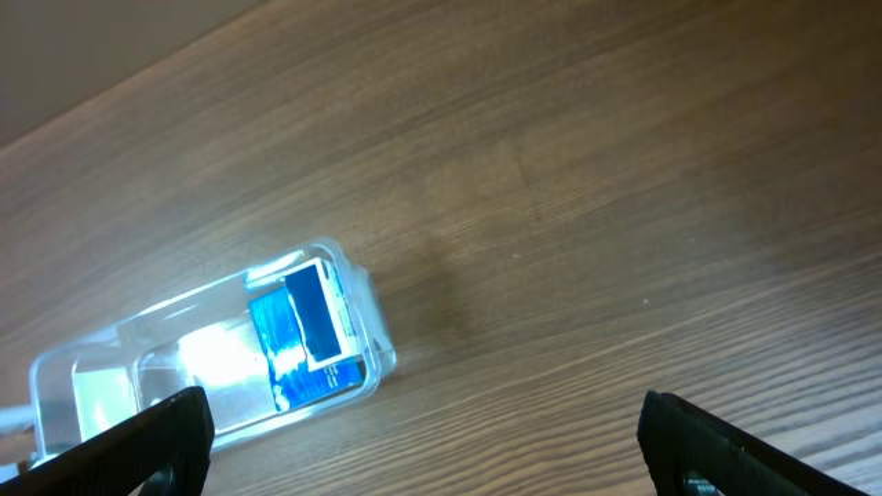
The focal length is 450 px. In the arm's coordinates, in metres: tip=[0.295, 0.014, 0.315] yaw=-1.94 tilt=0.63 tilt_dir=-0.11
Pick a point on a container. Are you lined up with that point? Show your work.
Container: at (222, 339)
Going straight down, the gripper lands at: (504, 345)
Error right in the picture ~ -0.297 m
Error up in the picture ~ 0.002 m
Picture right, in the arm's axes = (cos(yaw), sin(yaw)) = (cos(-1.94), sin(-1.94)) = (-0.361, -0.933)
Picture up, in the arm's axes = (-sin(yaw), cos(yaw)) = (0.933, -0.361)
Move = error right * picture right + error up * picture up = -0.297 * (-0.361, -0.933) + 0.002 * (0.933, -0.361) = (0.109, 0.276) m
Target = tip + move = (0.295, 0.014) + (0.109, 0.276) = (0.404, 0.290) m
Length of the move = sqrt(0.109**2 + 0.276**2) = 0.297 m
Lined up (within 0.02 m)? 0.297 >= 0.02, so no
